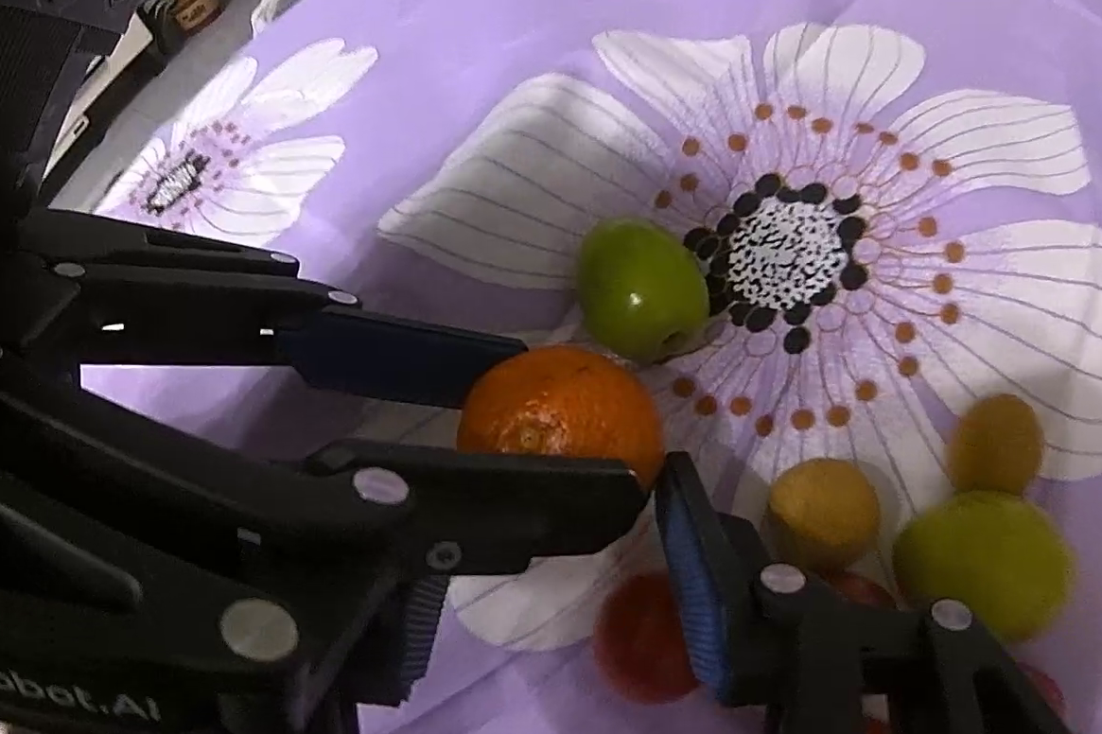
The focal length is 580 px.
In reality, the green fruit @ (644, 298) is 31 mm wide.
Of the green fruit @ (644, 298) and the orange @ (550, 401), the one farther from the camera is the green fruit.
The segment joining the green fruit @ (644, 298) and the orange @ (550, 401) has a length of 45 mm.
